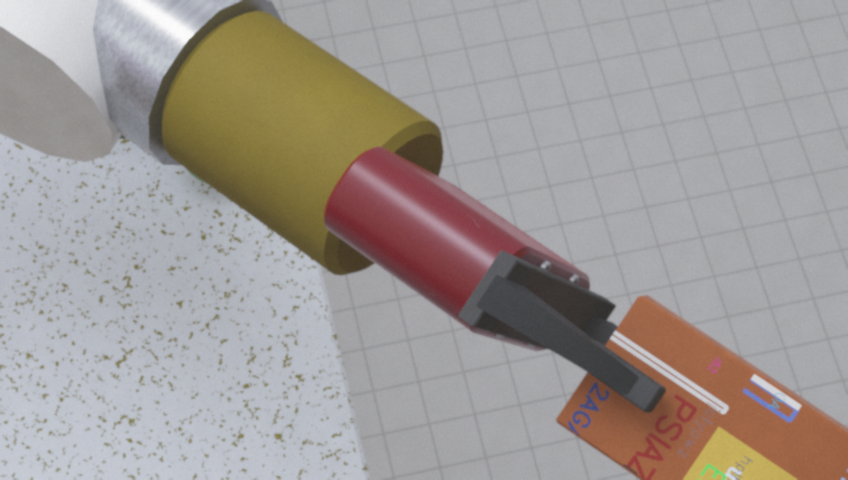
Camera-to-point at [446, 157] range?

184.1 centimeters

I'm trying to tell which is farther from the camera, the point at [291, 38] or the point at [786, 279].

the point at [786, 279]

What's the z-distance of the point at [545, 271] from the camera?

53.5 centimeters

